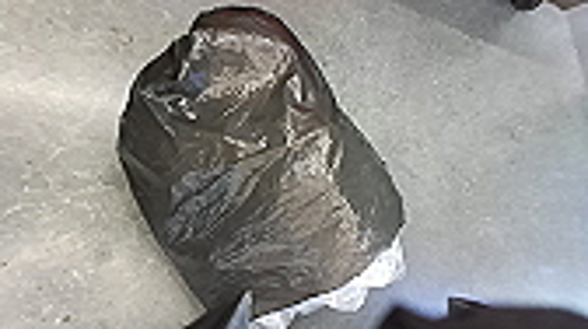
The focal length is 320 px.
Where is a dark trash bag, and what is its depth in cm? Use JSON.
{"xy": [267, 197], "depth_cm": 32.3}
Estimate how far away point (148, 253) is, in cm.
43.2
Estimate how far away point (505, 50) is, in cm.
99.8
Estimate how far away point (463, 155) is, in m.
0.814
